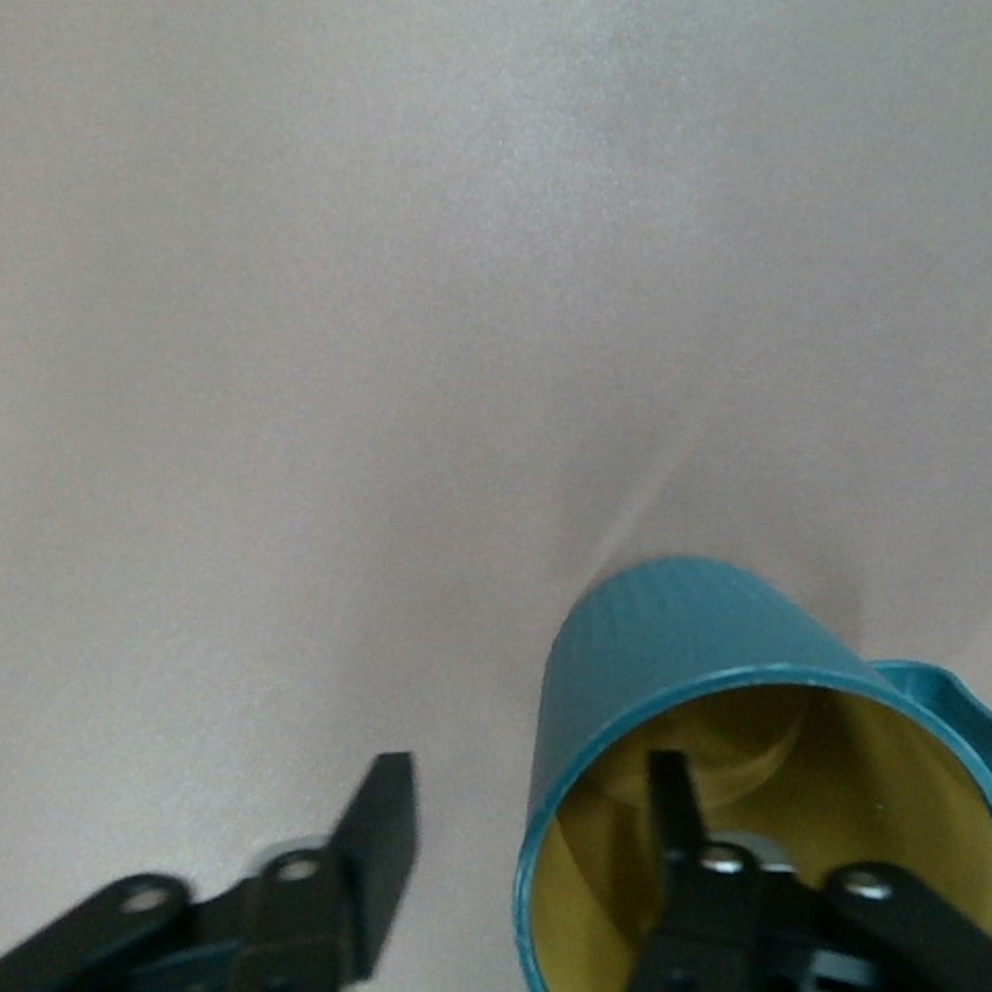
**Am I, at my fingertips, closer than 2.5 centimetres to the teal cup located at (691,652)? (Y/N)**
N.

